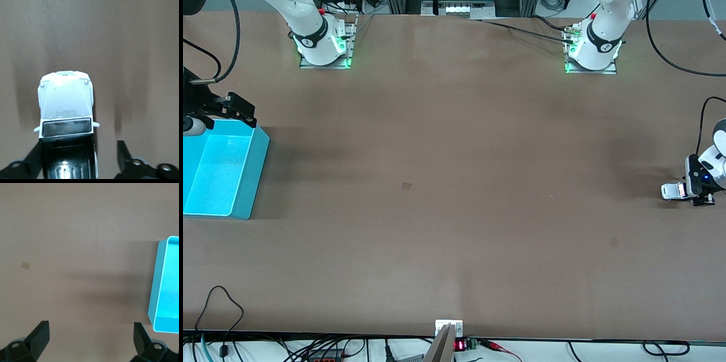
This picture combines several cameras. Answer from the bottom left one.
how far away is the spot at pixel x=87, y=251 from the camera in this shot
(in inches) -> Roughly 21.7 in from the viewpoint.
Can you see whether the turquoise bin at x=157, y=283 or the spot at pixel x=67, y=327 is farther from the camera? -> The spot at pixel x=67, y=327 is the more distant one.
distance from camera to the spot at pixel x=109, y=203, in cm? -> Looks like 51.4 cm.
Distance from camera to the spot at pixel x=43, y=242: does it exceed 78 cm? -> no
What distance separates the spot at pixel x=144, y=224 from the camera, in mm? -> Around 511 mm.
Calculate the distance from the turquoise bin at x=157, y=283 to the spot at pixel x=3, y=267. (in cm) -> approx 58.8 cm
